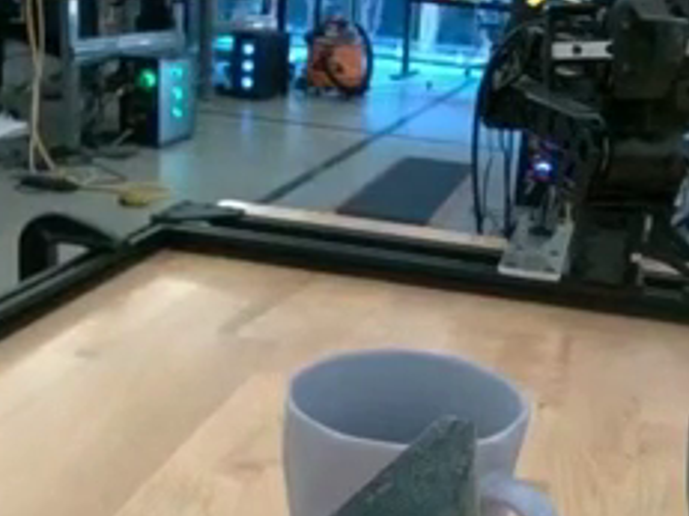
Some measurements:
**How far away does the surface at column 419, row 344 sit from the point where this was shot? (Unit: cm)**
about 66.6 cm

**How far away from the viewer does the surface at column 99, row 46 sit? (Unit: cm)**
about 487.5 cm

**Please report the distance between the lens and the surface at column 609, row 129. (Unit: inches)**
about 28.0 in

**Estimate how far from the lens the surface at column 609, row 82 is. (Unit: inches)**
about 23.2 in

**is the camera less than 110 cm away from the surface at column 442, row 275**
yes

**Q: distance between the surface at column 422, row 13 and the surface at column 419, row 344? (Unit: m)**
about 4.901 m

